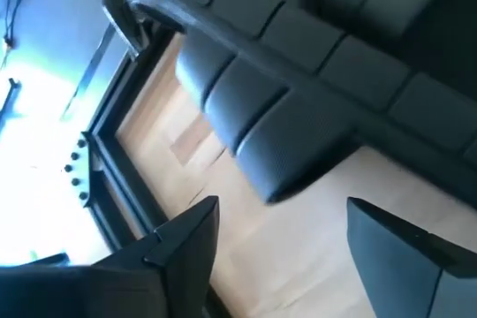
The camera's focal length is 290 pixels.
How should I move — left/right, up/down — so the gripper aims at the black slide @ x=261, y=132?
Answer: 1 centimeter left, then 3 centimeters up
